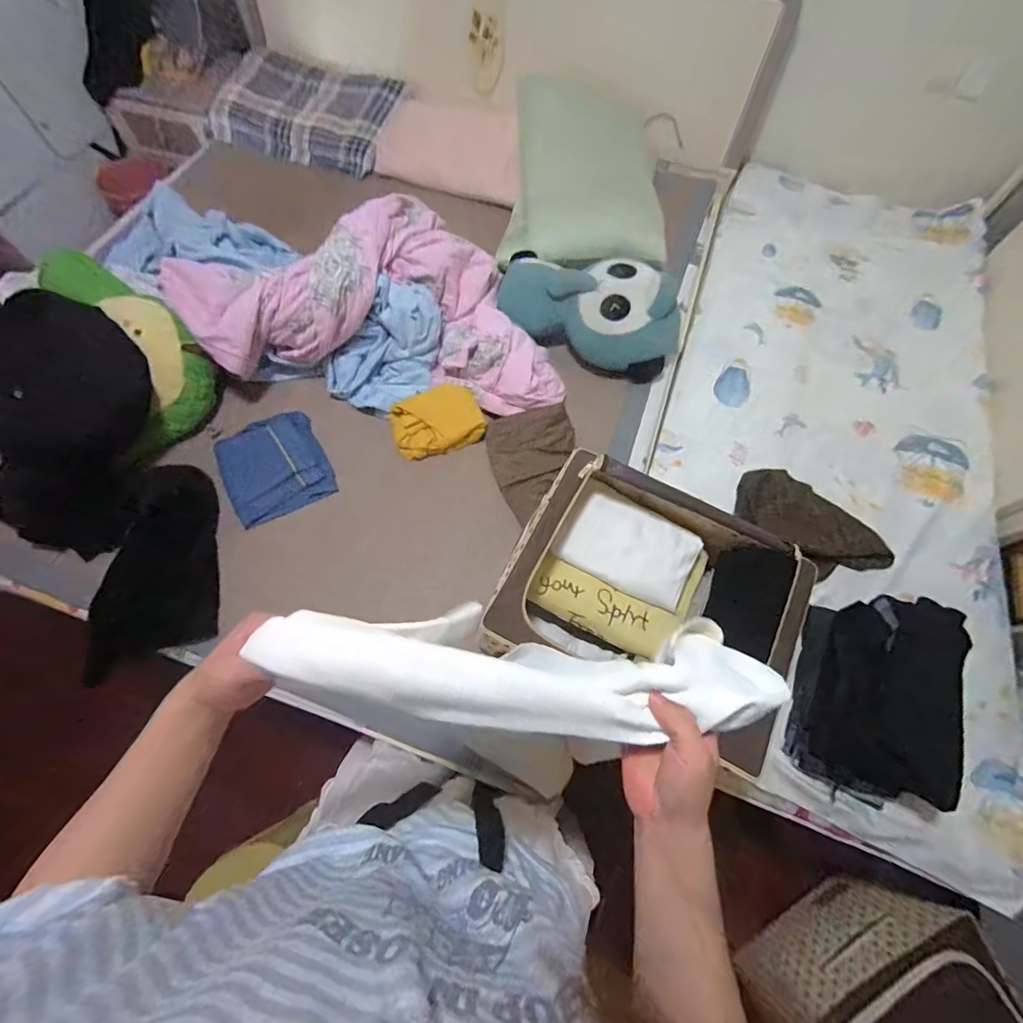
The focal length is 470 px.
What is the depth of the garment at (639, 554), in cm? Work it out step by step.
Opposite edges: (570, 521), (686, 582)
Real size ≈ 25.8 cm
Size in pixels = √((686 − 570)² + (582 − 521)²) = 131 px
Depth = focal length × real size ÷ size in pixels = 470 × 25.8 ÷ 131 = 92.6 cm
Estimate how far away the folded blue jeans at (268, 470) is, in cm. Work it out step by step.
Opposite edges: (223, 489), (321, 446)
Real size ≈ 26.2 cm
Size in pixels = √((321 − 223)² + (489 − 446)²) = 107 px
Depth = focal length × real size ÷ size in pixels = 470 × 26.2 ÷ 107 = 115.1 cm
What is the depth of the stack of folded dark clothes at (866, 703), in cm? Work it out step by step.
Opposite edges: (881, 595), (880, 800)
Real size ≈ 39.5 cm
Size in pixels = √((881 − 880)² + (800 − 595)²) = 205 px
Depth = focal length × real size ÷ size in pixels = 470 × 39.5 ÷ 205 = 90.6 cm
